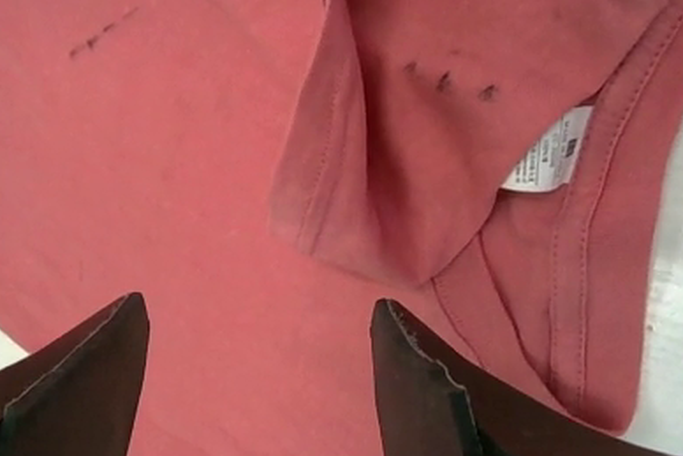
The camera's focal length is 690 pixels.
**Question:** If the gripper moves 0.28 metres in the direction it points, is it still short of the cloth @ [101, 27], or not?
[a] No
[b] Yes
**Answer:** [a] No

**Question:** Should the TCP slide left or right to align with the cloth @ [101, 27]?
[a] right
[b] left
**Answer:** [b] left

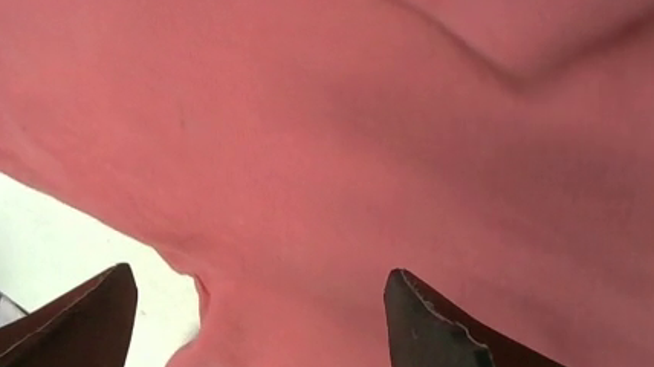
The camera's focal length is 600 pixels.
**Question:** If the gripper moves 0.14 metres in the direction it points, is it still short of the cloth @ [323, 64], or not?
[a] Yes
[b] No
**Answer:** [b] No

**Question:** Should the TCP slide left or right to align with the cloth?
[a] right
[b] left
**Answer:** [a] right

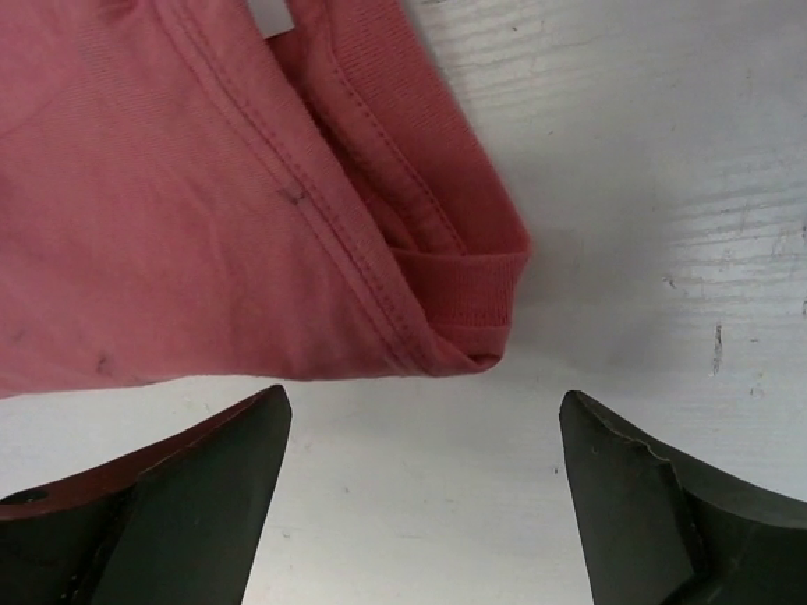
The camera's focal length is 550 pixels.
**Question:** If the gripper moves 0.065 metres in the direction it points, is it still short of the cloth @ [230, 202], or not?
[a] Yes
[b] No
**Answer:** [b] No

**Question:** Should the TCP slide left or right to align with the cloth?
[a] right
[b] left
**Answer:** [b] left

